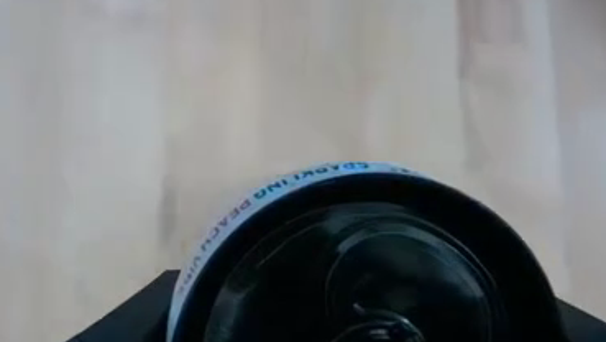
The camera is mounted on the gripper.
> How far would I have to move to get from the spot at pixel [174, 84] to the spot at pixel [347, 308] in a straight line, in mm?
about 191 mm
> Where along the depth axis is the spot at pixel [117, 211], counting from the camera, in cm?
about 22.8 cm
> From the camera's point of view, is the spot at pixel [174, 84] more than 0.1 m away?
yes
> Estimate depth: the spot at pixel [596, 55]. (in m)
about 0.272 m
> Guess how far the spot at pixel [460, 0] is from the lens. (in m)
about 0.266 m
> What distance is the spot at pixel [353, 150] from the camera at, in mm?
about 247 mm
